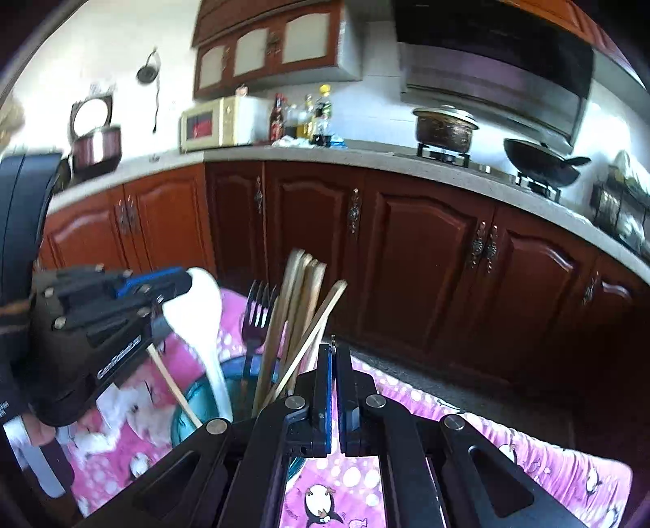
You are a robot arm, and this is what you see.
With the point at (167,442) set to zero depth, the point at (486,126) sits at 583 millimeters.
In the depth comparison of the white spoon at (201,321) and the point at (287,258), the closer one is the white spoon at (201,321).
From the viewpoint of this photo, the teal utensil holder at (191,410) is 174 millimeters away.
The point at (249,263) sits 1143 millimeters from the camera.
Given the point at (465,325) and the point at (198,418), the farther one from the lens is the point at (465,325).
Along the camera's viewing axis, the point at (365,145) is 1112 millimeters out.
